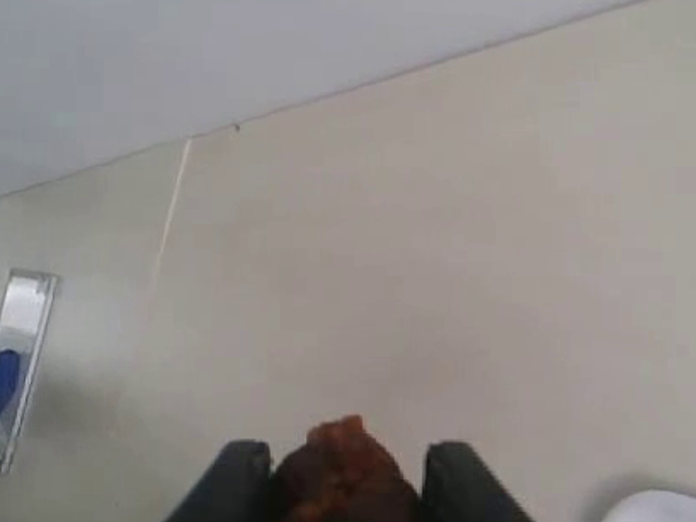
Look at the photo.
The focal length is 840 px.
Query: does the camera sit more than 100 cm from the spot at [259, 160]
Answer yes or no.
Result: No
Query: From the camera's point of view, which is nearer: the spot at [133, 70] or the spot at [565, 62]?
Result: The spot at [565, 62]
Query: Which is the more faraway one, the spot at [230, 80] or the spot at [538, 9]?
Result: The spot at [230, 80]
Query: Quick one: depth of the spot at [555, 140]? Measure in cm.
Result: About 41.9 cm
